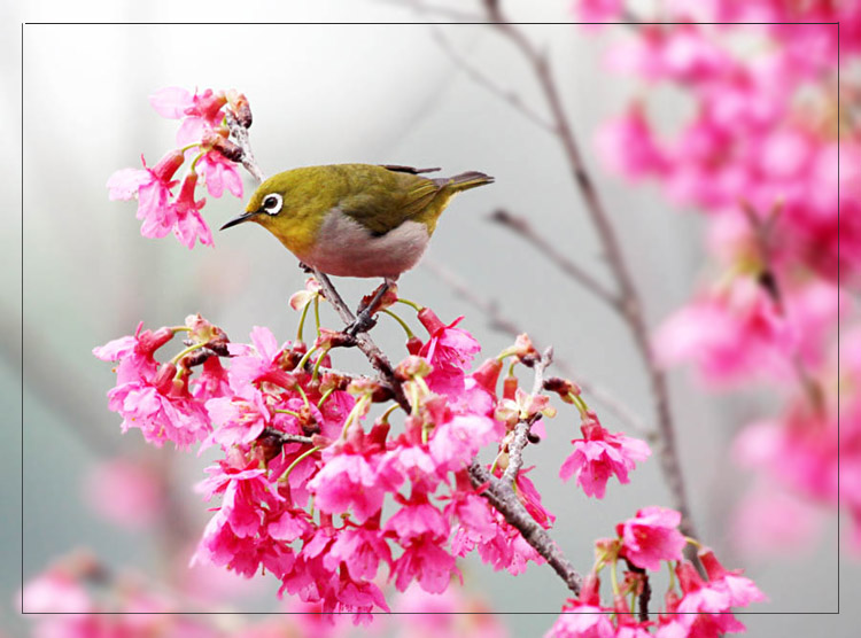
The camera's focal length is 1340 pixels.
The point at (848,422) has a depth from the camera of 705 mm.
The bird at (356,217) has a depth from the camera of 560 mm.
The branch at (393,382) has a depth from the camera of 419 mm.
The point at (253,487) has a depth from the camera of 426 mm.
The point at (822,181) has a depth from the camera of 778 mm.
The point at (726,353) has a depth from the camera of 657 mm.
